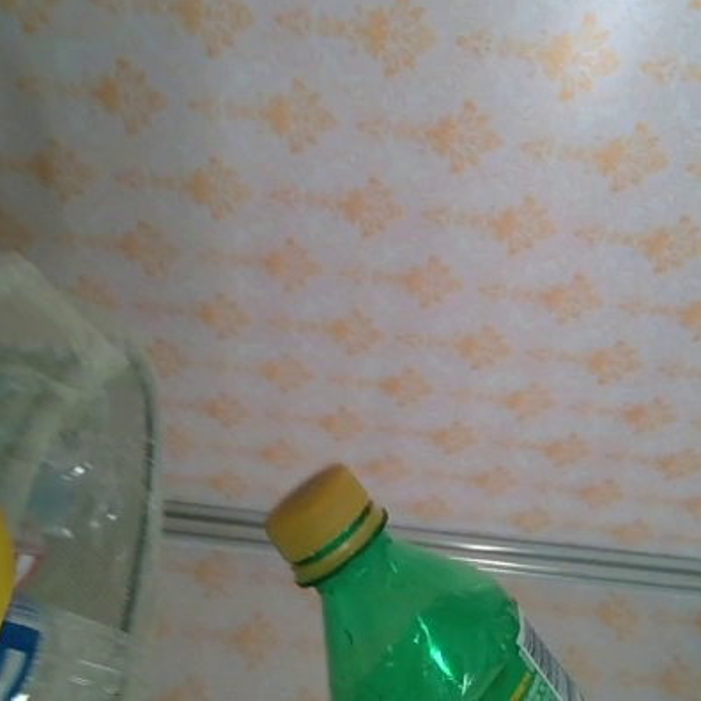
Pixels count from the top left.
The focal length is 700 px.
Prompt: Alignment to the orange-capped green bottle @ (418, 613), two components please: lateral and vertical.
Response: right by 1.5 cm and down by 9.1 cm

